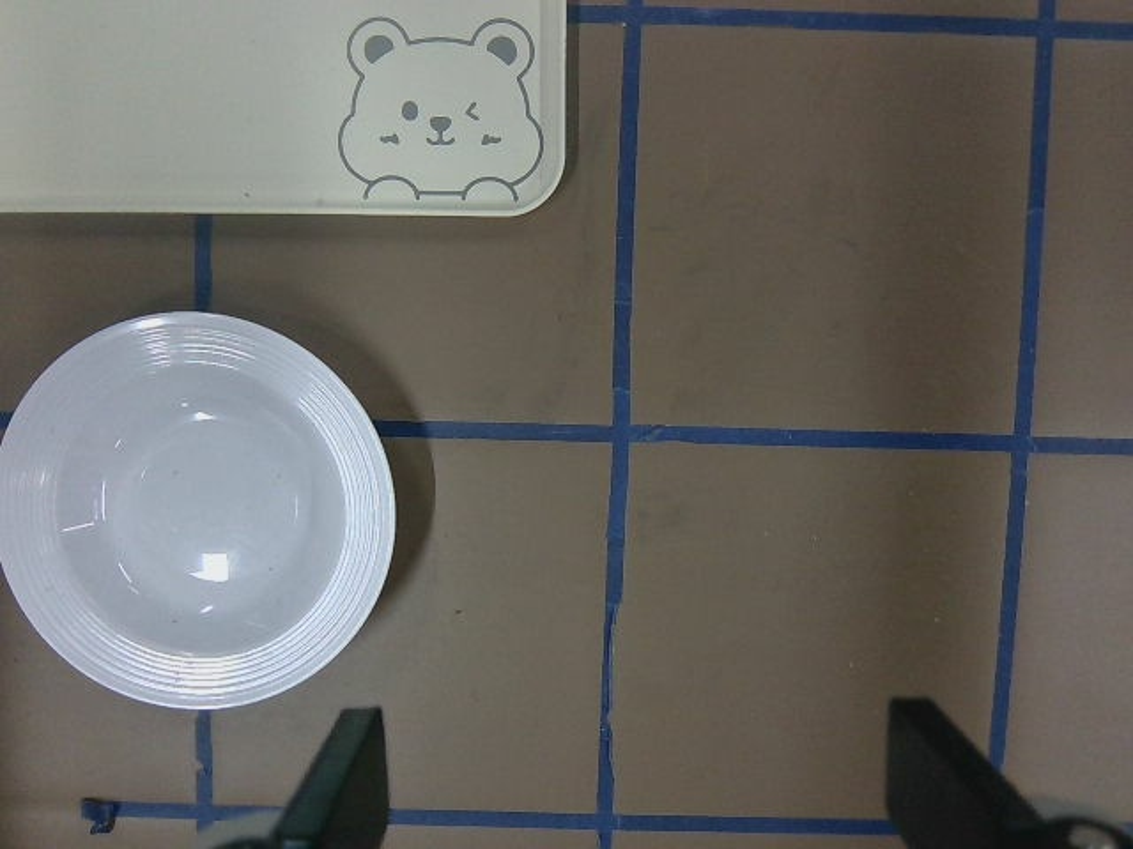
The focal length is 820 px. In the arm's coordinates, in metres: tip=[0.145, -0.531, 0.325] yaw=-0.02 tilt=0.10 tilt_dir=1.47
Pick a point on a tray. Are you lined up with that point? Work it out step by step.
Tray: at (363, 107)
Going straight down, the gripper lands at: (588, 512)
Gap right in the picture ≈ -0.125 m
Gap up in the picture ≈ 0.237 m
Picture right, in the arm's axes = (cos(yaw), sin(yaw)) = (cos(-0.02), sin(-0.02)) = (1.000, -0.020)
Picture up, in the arm's axes = (-sin(yaw), cos(yaw)) = (0.020, 1.000)
Move = gap right × picture right + gap up × picture up = -0.125 × (1.000, -0.020) + 0.237 × (0.020, 1.000) = (-0.120, 0.239) m
New position = tip + move = (0.145, -0.531) + (-0.120, 0.239) = (0.025, -0.292) m
Length of the move = √((-0.120)² + 0.239²) = 0.267 m
Lined up (within 0.02 m)? 0.267 ≥ 0.02, so no
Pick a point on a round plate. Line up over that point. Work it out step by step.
Round plate: at (199, 487)
Going straight down, the gripper lands at: (588, 512)
Gap right in the picture ≈ -0.229 m
Gap up in the picture ≈ 0.020 m
Picture right, in the arm's axes = (cos(yaw), sin(yaw)) = (cos(-0.02), sin(-0.02)) = (1.000, -0.020)
Picture up, in the arm's axes = (-sin(yaw), cos(yaw)) = (0.020, 1.000)
Move = gap right × picture right + gap up × picture up = -0.229 × (1.000, -0.020) + 0.020 × (0.020, 1.000) = (-0.229, 0.025) m
New position = tip + move = (0.145, -0.531) + (-0.229, 0.025) = (-0.084, -0.506) m
Length of the move = √((-0.229)² + 0.025²) = 0.230 m
Lined up before the move (within 0.02 m)? 0.230 ≥ 0.02, so no
